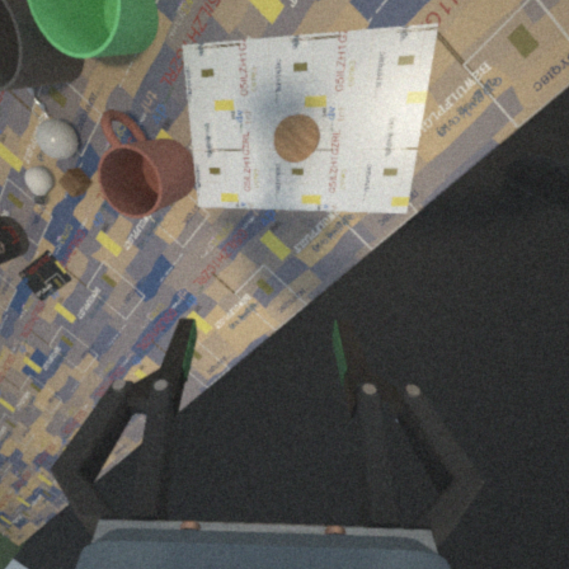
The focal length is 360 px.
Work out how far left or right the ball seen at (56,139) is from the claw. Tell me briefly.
Roughly 234 mm to the left.
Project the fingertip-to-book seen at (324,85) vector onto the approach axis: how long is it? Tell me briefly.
271 mm.
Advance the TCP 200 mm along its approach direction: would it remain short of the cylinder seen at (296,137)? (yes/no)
yes
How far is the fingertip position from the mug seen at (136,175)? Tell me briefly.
Looks like 328 mm.
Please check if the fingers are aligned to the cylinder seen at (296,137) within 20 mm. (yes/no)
no
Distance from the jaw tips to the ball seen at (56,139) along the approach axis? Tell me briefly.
299 mm or so.
